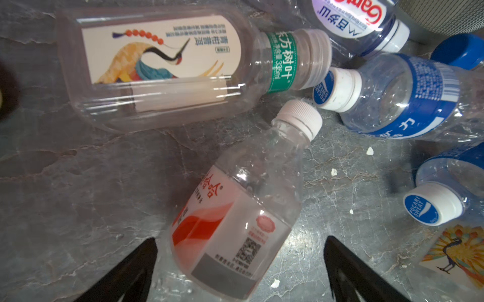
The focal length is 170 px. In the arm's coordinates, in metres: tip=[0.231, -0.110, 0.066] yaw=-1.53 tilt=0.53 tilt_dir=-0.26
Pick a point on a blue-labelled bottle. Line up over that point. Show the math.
Blue-labelled bottle: at (405, 97)
Going straight down, the gripper lands at: (238, 248)
Gap right in the image ~ 0.118 m
Gap up in the image ~ 0.085 m
Image right, in the arm's axes = (cos(yaw), sin(yaw)) = (cos(-1.53), sin(-1.53)) = (0.041, -0.999)
Image up, in the arm's axes = (-sin(yaw), cos(yaw)) = (0.999, 0.041)
Move = gap right * image right + gap up * image up = 0.118 * (0.041, -0.999) + 0.085 * (0.999, 0.041) = (0.090, -0.114) m
Goal = tip + move = (0.231, -0.110) + (0.090, -0.114) = (0.321, -0.224) m
Length of the move = sqrt(0.090**2 + (-0.114)**2) = 0.145 m
Already lined up (within 0.02 m)? 0.145 >= 0.02, so no
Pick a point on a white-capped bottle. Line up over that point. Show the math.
White-capped bottle: at (163, 66)
Going straight down, the gripper lands at: (238, 248)
Gap right in the image ~ -0.039 m
Gap up in the image ~ 0.091 m
Image right, in the arm's axes = (cos(yaw), sin(yaw)) = (cos(-1.53), sin(-1.53)) = (0.041, -0.999)
Image up, in the arm's axes = (-sin(yaw), cos(yaw)) = (0.999, 0.041)
Move = gap right * image right + gap up * image up = -0.039 * (0.041, -0.999) + 0.091 * (0.999, 0.041) = (0.089, 0.043) m
Goal = tip + move = (0.231, -0.110) + (0.089, 0.043) = (0.320, -0.067) m
Length of the move = sqrt(0.089**2 + 0.043**2) = 0.099 m
Already lined up (within 0.02 m)? 0.099 >= 0.02, so no
